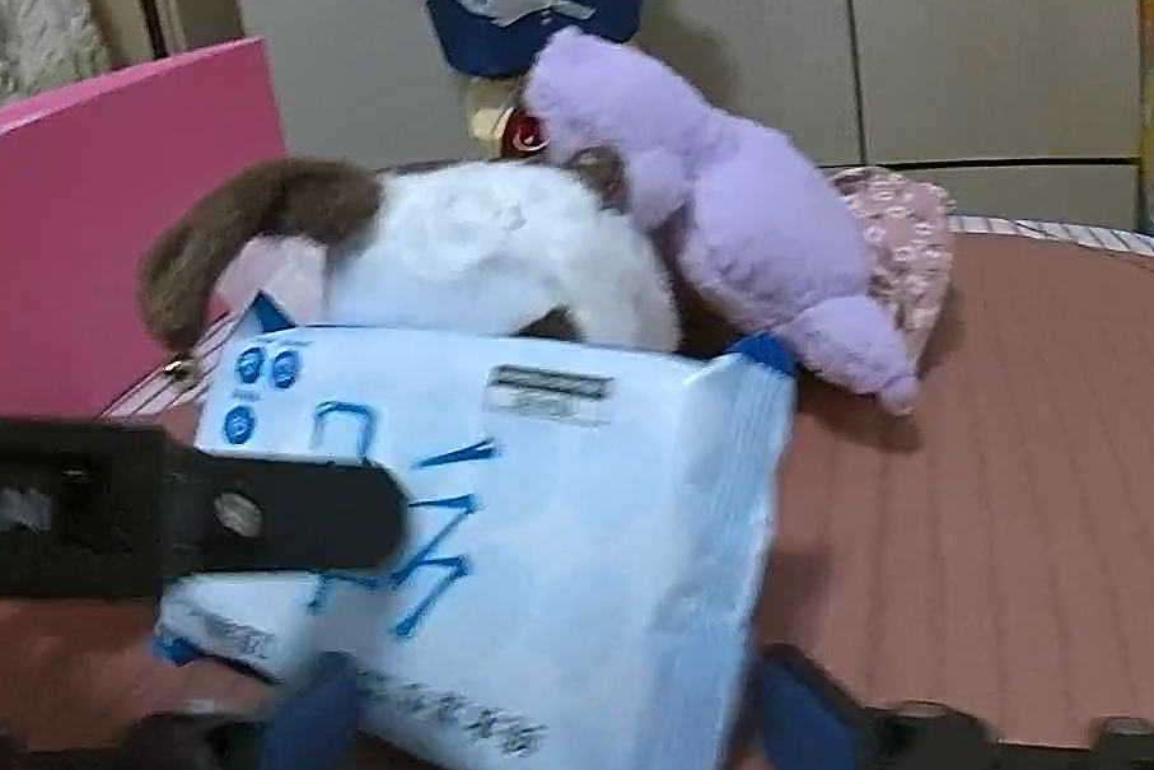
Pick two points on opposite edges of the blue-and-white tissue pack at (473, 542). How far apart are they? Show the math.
Real span ≈ 7.1 cm
Opposite edges: (430, 760), (515, 339)
Span in the image = √((515 − 430)² + (760 − 339)²) = 429 px
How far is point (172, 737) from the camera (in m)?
0.09
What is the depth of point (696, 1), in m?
0.94
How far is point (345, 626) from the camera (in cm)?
16.1
